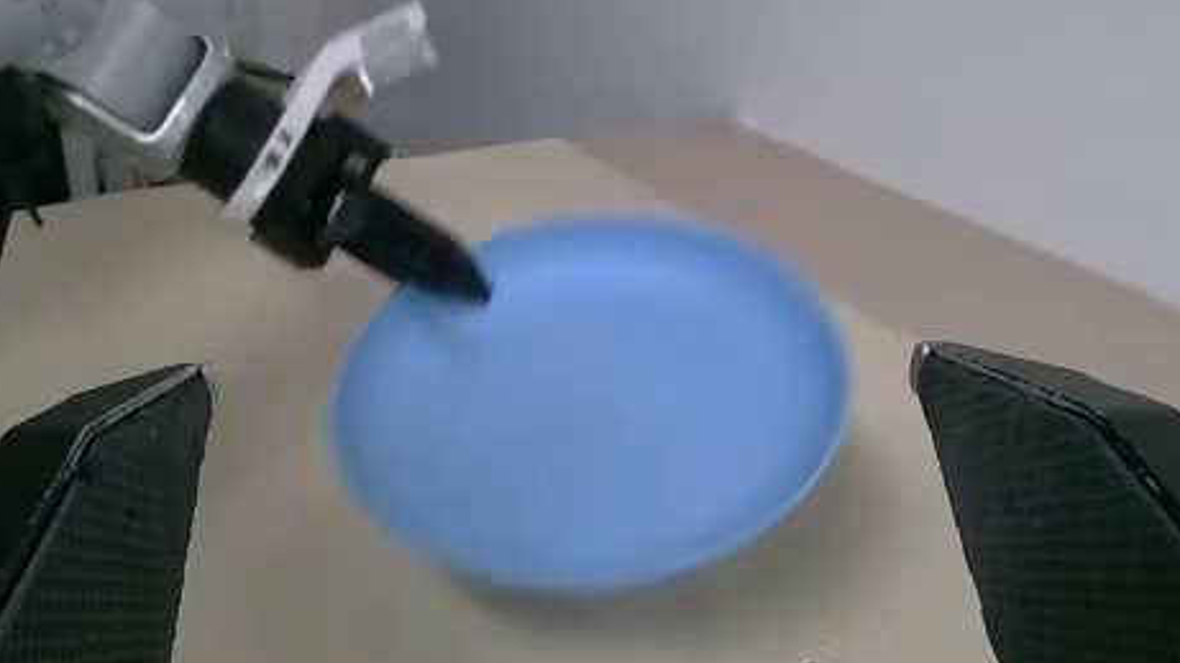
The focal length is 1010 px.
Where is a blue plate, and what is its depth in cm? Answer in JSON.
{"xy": [687, 362], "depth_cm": 41.9}
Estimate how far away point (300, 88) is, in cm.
40.3
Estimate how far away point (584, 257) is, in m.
0.468
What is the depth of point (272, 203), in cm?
40.1
